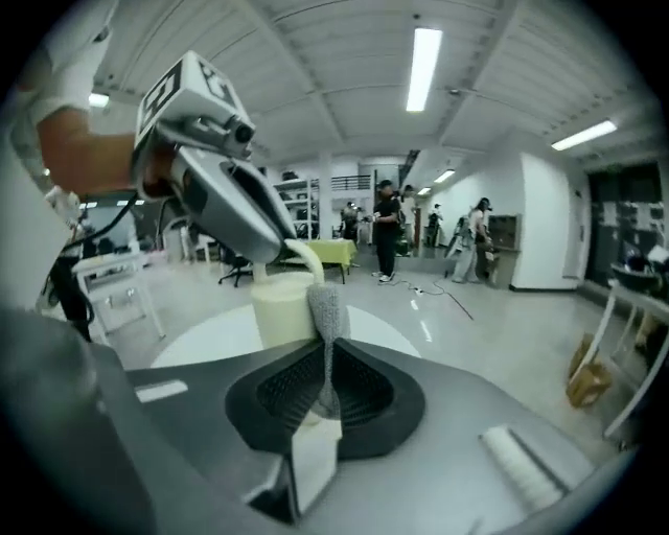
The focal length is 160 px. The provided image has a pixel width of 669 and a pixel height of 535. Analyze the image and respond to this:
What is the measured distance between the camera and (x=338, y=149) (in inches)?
122.36

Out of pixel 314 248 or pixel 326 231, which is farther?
pixel 326 231

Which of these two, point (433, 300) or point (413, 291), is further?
point (413, 291)

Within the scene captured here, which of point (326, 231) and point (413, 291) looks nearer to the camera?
point (413, 291)

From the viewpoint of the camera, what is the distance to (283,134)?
273.9 centimetres

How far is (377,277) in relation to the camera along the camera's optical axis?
9.157 ft

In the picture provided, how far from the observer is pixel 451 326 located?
1267mm

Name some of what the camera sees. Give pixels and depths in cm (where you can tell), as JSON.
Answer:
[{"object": "cream container", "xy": [280, 312]}, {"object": "floor", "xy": [450, 298], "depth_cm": 182.5}, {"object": "grey cloth", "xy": [326, 312]}]

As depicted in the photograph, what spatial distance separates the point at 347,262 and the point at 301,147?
3.13 meters

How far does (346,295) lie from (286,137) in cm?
351.2

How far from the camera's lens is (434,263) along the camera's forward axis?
118.04 inches

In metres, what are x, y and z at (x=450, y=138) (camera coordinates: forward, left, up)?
(2.260, -2.411, 2.545)

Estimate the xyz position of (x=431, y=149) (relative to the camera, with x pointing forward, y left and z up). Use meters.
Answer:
(2.636, -2.140, 2.439)

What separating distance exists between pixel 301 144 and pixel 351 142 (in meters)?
1.21

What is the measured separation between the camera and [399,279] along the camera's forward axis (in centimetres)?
264.5

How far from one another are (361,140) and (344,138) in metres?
0.38

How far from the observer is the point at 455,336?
3.668ft

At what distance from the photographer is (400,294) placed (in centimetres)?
206.8
